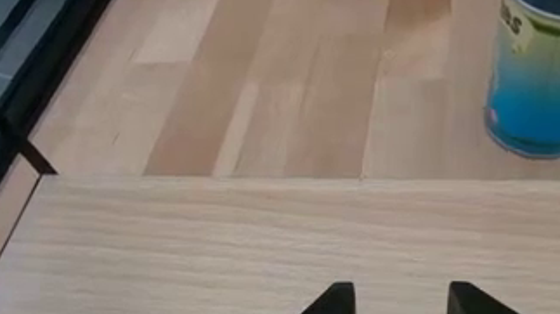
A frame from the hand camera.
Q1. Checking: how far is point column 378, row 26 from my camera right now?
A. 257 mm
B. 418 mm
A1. B

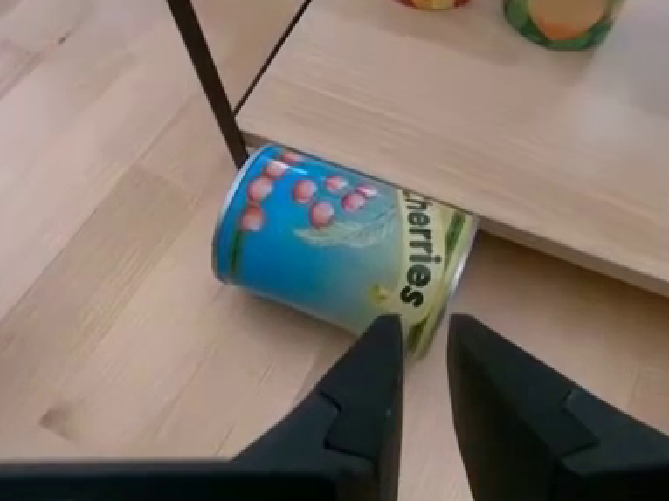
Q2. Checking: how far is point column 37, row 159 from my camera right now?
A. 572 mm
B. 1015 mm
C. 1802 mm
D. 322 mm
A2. D

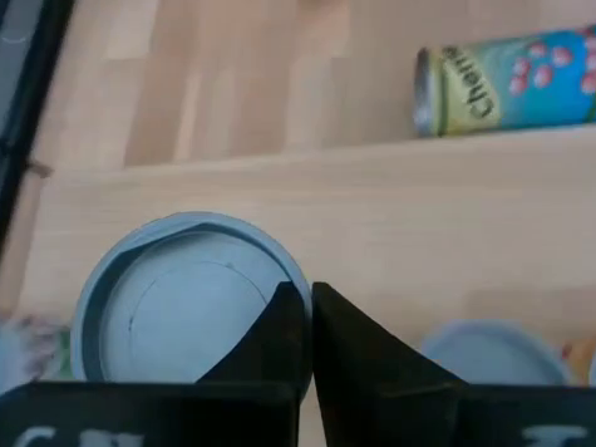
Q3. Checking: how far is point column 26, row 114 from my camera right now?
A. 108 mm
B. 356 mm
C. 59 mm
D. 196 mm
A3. B

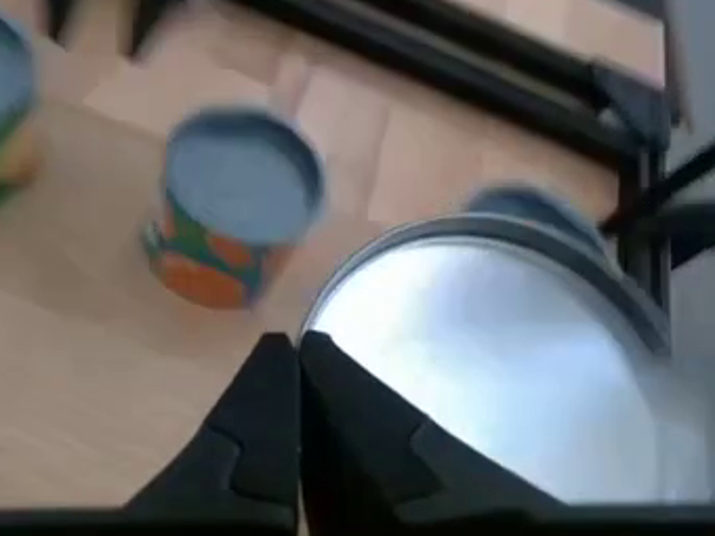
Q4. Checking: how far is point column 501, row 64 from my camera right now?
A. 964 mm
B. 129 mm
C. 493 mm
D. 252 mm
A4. C

